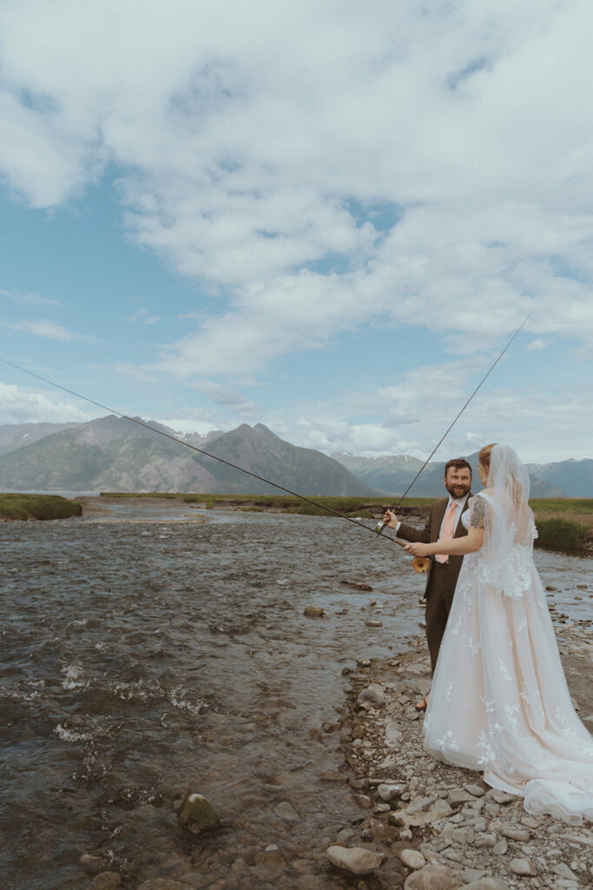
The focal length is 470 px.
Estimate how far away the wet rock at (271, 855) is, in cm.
503.5
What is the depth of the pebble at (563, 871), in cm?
419.1
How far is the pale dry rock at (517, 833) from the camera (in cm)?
472.7
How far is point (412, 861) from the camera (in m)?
4.77
